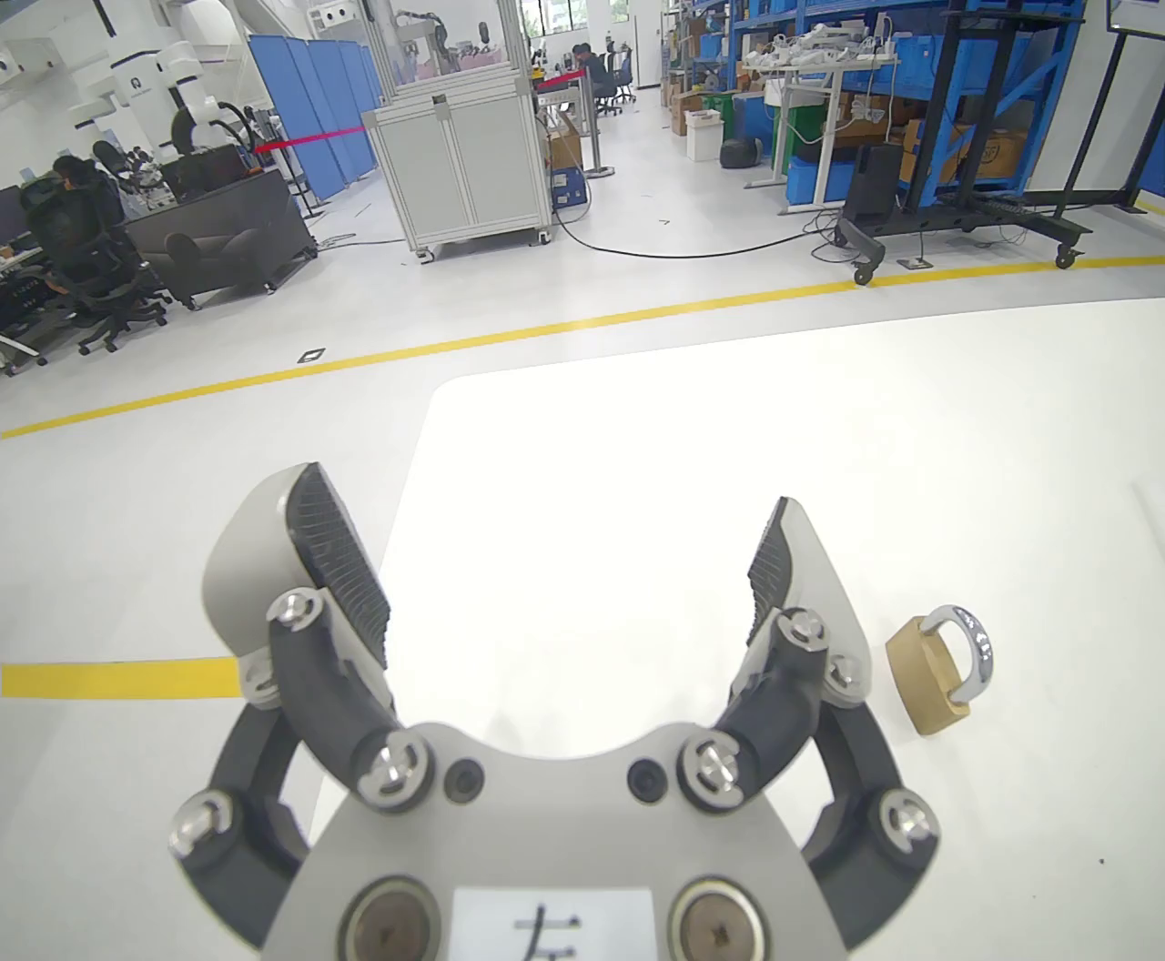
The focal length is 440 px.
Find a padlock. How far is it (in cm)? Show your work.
Position in the image: (936, 699)
Opposite edges: (924, 618), (965, 715)
Apparent size = √((965 - 924)² + (715 - 618)²) = 105 px
Actual size ≈ 4.3 cm
Depth = focal length × actual size / apparent size = 440 × 4.3 / 105 = 18.0 cm
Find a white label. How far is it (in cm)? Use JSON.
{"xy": [495, 922], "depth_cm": 4.5}
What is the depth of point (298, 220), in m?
3.250
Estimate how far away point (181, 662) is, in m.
1.070
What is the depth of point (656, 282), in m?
2.228
